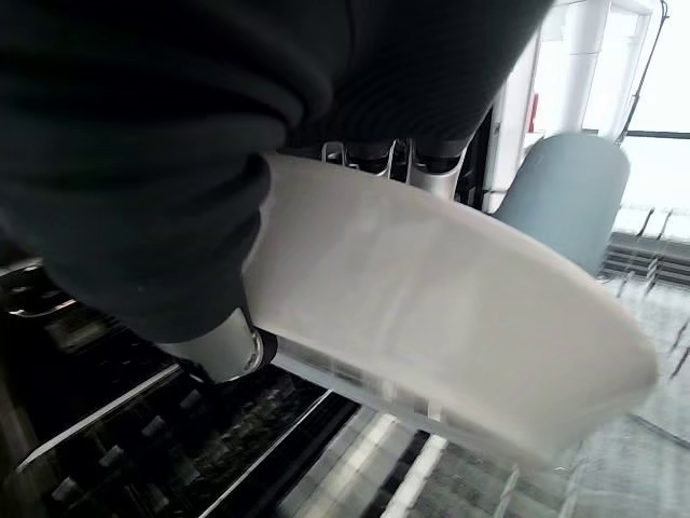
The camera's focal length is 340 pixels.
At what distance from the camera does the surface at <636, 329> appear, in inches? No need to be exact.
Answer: 4 in
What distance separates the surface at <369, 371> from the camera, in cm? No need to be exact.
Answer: 9 cm
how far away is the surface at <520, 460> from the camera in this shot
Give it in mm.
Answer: 115 mm
